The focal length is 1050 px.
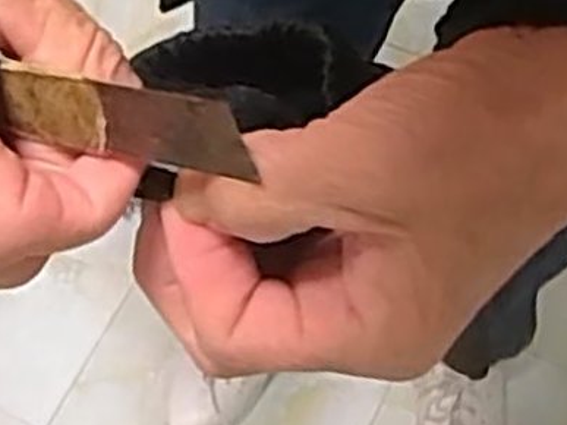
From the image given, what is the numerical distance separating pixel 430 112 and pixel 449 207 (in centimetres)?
2.0

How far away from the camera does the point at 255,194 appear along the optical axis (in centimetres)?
21.1

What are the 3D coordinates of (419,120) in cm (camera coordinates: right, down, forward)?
(2.7, -1.8, 20.8)

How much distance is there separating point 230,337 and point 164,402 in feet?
2.875

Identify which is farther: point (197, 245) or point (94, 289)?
point (94, 289)

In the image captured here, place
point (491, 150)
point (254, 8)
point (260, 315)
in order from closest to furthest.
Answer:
point (491, 150), point (260, 315), point (254, 8)

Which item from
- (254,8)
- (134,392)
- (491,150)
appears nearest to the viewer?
(491,150)

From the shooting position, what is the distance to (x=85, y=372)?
1105 millimetres

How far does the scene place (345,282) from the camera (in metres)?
0.229

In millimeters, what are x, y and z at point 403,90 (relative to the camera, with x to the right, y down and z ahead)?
(24, -25, 212)

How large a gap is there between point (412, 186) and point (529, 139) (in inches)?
1.03

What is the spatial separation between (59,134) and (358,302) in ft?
0.242

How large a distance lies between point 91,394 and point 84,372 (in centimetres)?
2.5

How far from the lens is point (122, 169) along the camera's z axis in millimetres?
227

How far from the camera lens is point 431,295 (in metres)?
0.221

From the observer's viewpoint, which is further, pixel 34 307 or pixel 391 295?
pixel 34 307

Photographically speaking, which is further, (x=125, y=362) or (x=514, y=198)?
(x=125, y=362)

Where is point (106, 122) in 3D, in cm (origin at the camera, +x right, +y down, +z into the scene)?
(-3.7, -1.9, 21.8)

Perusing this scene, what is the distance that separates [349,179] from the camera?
20.8 cm

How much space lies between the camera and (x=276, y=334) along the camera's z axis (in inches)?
9.13

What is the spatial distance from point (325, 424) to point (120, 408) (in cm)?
21.1

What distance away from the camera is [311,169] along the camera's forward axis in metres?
0.210

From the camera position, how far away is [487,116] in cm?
20.8
